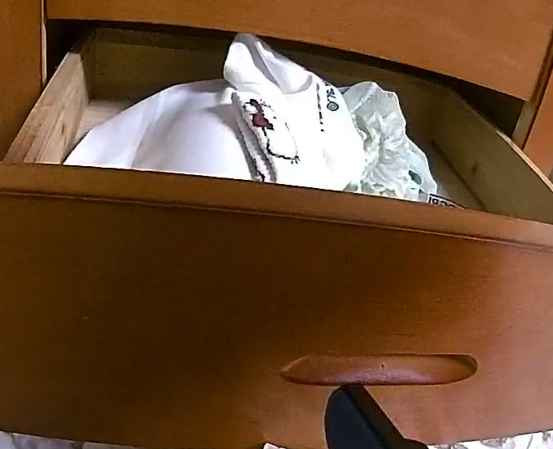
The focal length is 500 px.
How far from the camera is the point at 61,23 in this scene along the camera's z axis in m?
0.316

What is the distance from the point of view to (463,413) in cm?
25.6

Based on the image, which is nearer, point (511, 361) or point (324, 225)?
point (324, 225)

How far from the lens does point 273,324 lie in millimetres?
185

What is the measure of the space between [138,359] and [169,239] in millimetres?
62

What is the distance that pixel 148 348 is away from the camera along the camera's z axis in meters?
0.183

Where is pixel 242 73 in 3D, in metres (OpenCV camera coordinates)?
(-0.019, -0.100, 0.323)

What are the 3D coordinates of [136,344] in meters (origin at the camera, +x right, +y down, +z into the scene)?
(-0.052, 0.046, 0.181)

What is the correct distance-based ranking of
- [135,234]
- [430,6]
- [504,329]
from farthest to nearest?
[430,6]
[504,329]
[135,234]

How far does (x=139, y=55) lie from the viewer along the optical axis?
1.350ft

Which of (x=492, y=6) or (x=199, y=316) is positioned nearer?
(x=199, y=316)

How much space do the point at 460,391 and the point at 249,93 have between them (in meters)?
0.207

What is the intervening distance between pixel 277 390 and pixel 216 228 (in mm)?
93

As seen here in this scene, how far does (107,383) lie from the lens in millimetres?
193

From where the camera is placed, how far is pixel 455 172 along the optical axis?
0.474m

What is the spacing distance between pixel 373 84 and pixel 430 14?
0.237 ft

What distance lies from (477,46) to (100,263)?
1.071ft

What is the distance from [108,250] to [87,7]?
210mm

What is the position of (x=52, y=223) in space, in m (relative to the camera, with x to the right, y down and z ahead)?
(-0.069, -0.001, 0.143)

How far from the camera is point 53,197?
0.138 meters

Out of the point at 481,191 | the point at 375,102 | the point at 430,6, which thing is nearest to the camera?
the point at 430,6

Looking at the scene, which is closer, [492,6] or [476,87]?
[492,6]

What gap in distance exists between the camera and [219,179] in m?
0.158
